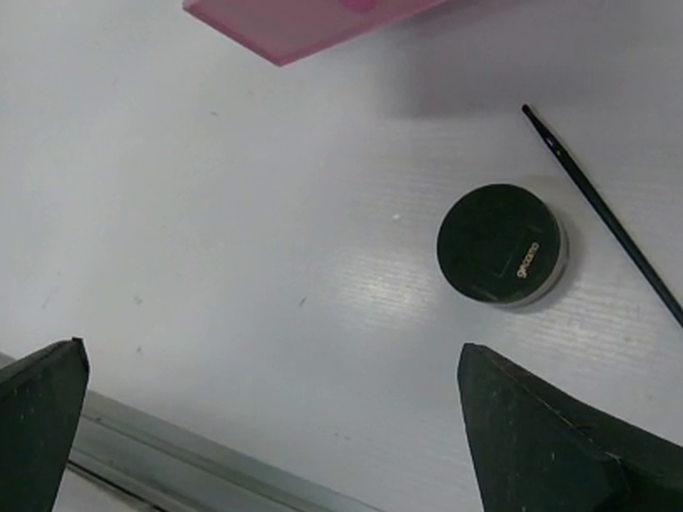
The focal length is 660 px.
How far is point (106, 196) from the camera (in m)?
0.578
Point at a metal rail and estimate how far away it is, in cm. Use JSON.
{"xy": [297, 504], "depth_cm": 41.9}
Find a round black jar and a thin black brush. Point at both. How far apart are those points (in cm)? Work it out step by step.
Round black jar: at (503, 246), depth ≈ 33.1 cm
Thin black brush: at (618, 235), depth ≈ 32.2 cm
Difference in the image plane ≈ 5.5 cm
Depth difference = 33.1 − 32.2 = 0.9 cm
Distance = √(difference in the image plane² + depth difference²) = √(5.5² + 0.9²) = 5.6 cm
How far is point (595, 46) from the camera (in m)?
0.346
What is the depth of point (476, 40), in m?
0.388
